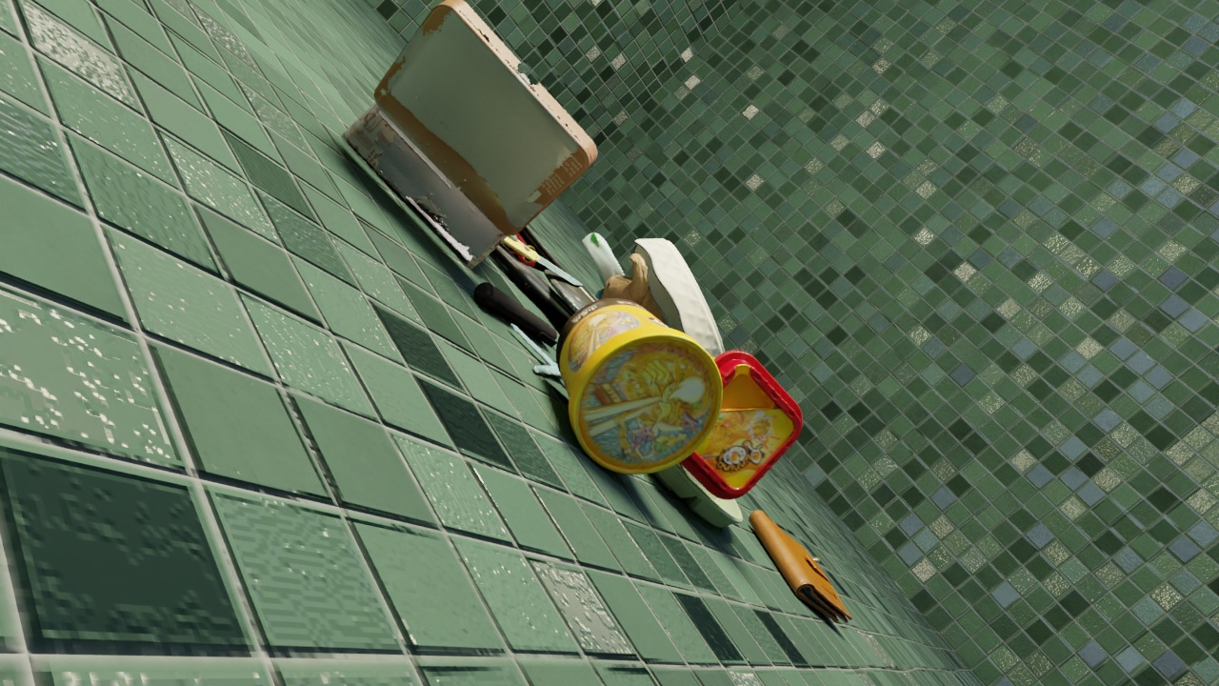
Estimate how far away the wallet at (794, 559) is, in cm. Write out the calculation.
Opposite edges: (758, 509), (836, 621)
Physical span across the view: about 16.3 cm
Span in the image = sqrt((836 - 758)^2 + (621 - 509)^2) = 136 px
Focal length: about 870 px
Distance = focal length * physical span / span in the image = 870 * 16.3 / 136 = 104.3 cm
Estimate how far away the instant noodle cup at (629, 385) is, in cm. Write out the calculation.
Opposite edges: (628, 300), (628, 474)
Physical span across the view: about 13.9 cm
Span in the image = 474 - 300 = 174 px
Distance = focal length * physical span / span in the image = 870 * 13.9 / 174 = 69.5 cm
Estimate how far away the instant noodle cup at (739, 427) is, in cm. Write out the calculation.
Opposite edges: (773, 377), (687, 470)
Physical span across the view: about 12.2 cm
Span in the image = sqrt((773 - 687)^2 + (470 - 377)^2) = 127 px
Distance = focal length * physical span / span in the image = 870 * 12.2 / 127 = 83.6 cm
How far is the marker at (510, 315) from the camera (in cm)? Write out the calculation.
Opposite edges: (474, 288), (556, 341)
Physical span across the view: about 8.9 cm
Span in the image = sqrt((556 - 474)^2 + (341 - 288)^2) = 98 px
Distance = focal length * physical span / span in the image = 870 * 8.9 / 98 = 79.0 cm
